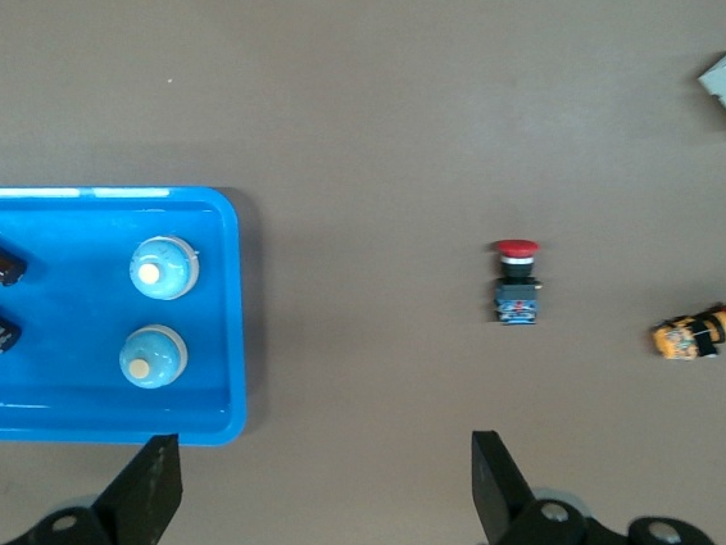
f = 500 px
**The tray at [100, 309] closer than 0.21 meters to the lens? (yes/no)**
no

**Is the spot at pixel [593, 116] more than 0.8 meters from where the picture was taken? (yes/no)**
no

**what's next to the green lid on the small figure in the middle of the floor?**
the round top on that small figure is red, not green, and there's a white band just under it.

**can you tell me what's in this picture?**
a gripper's black fingers reach in over a plain grey-brown surface with a blue tray holding light blue and dark items on the left and a few small objects scattered on the right.

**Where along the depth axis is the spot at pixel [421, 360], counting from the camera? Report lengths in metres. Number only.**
0.510

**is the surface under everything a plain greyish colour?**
yes, it's plain grey-brown

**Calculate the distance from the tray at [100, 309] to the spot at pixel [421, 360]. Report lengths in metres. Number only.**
0.338

